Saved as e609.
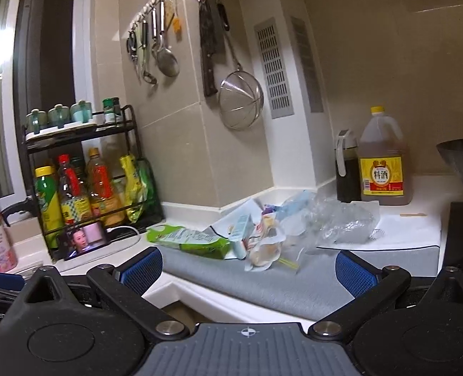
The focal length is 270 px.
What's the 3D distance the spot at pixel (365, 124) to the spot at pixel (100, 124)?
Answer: Looks like 81.9 cm.
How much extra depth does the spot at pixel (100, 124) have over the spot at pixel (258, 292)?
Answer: The spot at pixel (100, 124) sits 45.8 cm further back.
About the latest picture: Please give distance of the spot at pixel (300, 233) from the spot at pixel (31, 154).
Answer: Just about 84.2 cm.
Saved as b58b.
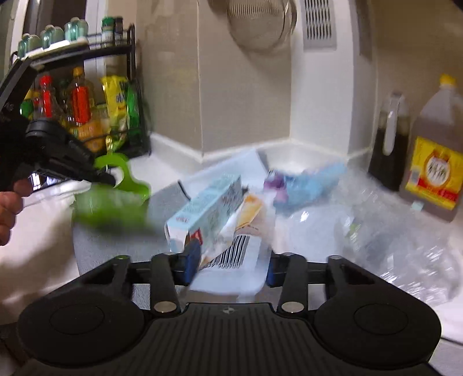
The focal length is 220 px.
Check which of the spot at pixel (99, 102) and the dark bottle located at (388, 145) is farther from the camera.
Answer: The spot at pixel (99, 102) is further away.
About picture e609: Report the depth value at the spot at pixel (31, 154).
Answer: Close to 70.2 cm.
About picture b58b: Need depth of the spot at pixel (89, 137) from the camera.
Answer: Around 46.4 cm.
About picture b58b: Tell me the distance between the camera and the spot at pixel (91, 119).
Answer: 46.3 cm, roughly.
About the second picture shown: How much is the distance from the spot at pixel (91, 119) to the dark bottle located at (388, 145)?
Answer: Best guess: 67.0 cm.
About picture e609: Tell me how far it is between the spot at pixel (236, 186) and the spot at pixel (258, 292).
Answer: Best guess: 38.8 cm.
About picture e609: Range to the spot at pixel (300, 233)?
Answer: Close to 45.3 cm.
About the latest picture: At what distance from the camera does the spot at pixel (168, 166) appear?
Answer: It's 46.2 cm away.
